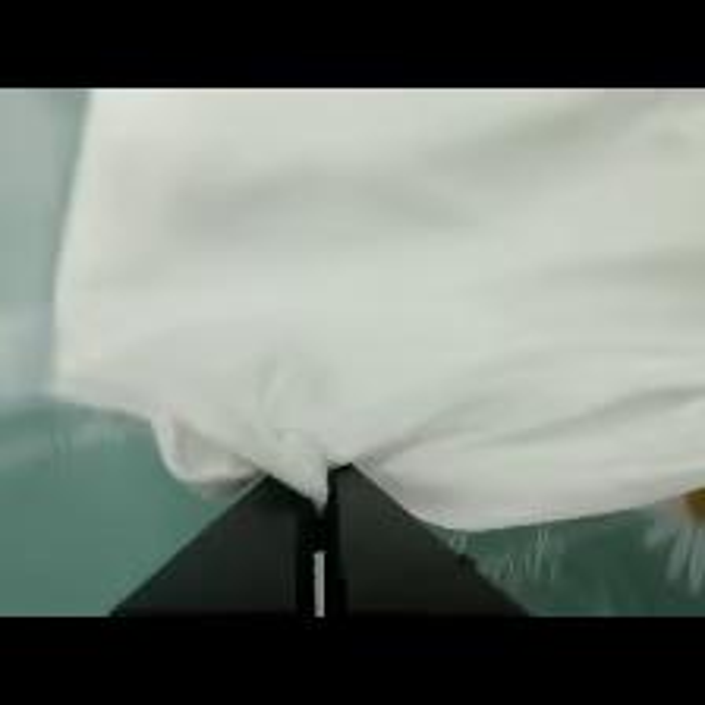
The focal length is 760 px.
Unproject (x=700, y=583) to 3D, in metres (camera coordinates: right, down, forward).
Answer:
(0.254, 0.150, 0.518)

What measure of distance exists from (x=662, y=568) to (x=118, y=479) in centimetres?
36.1

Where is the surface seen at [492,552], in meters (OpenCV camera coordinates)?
(0.101, 0.116, 0.468)

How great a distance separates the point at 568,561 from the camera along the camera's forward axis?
48.4 centimetres

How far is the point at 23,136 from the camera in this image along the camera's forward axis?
0.355 m

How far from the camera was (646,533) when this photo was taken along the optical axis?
19.95 inches

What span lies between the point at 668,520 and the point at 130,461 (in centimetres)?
35.9

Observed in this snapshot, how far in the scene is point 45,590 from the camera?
1.252 feet

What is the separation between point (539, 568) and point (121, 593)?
25.6cm

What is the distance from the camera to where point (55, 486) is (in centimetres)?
38.6

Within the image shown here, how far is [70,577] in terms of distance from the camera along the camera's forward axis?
0.388 meters

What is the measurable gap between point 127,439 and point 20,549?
75 mm

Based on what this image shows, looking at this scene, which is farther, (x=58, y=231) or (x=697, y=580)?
(x=697, y=580)

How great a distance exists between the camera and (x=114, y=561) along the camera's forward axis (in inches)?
15.59

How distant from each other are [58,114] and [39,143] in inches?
0.63

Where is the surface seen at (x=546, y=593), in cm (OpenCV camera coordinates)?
(13.7, 14.4, 47.7)

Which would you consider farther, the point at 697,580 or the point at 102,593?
the point at 697,580

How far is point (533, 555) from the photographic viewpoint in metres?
0.480

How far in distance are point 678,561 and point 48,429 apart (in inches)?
16.29

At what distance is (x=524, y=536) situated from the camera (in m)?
0.476
